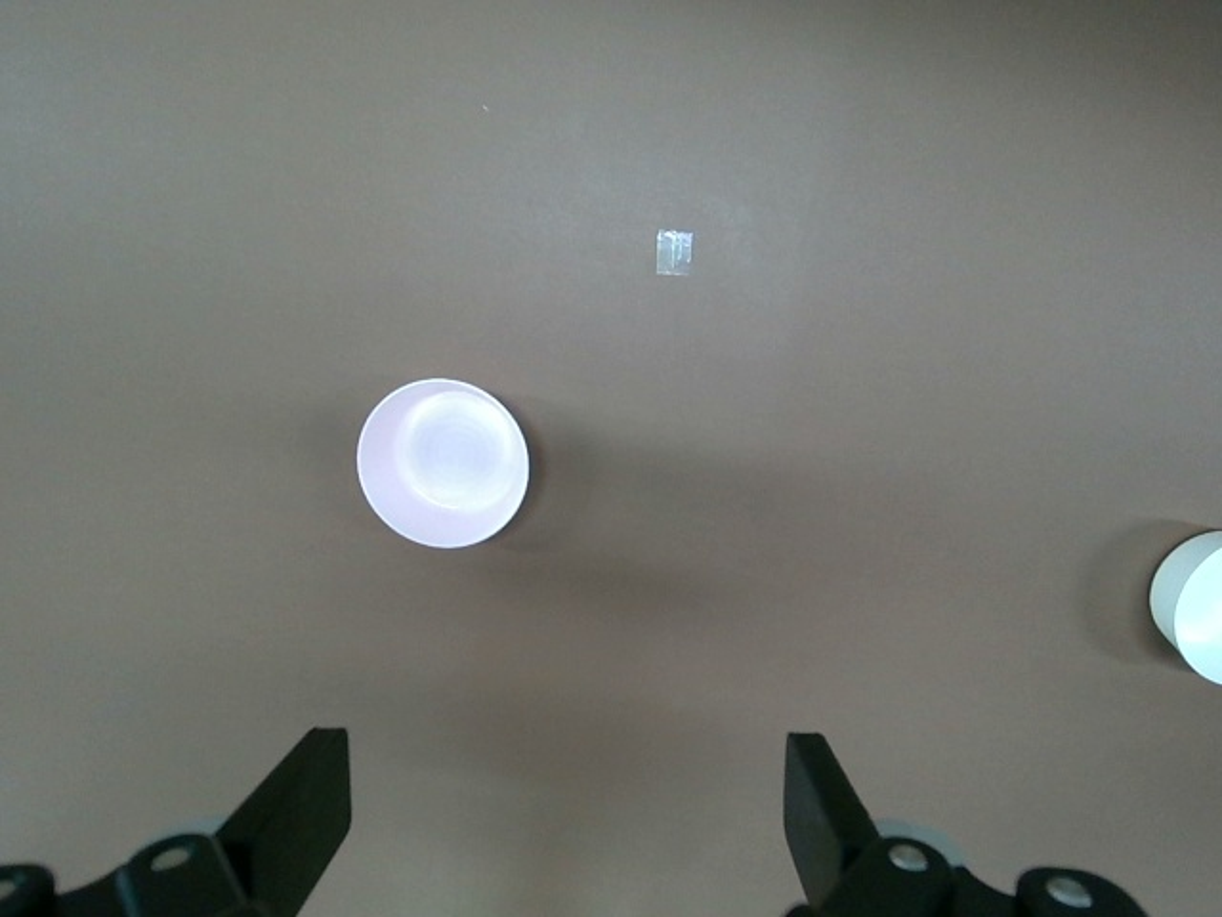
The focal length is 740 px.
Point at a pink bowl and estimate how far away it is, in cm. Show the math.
Pixel: (443, 465)
Edge pixels: (356, 463), (529, 463)
Apparent size = 529 - 356 = 173 px
Real size ≈ 12.5 cm
Distance from the camera = focal length · real size / apparent size = 740 · 12.5 / 173 = 53.5 cm
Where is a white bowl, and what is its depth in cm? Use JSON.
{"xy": [1194, 608], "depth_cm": 54.4}
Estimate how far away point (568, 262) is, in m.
0.53
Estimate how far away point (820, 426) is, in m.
0.55
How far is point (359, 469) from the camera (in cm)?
53.4
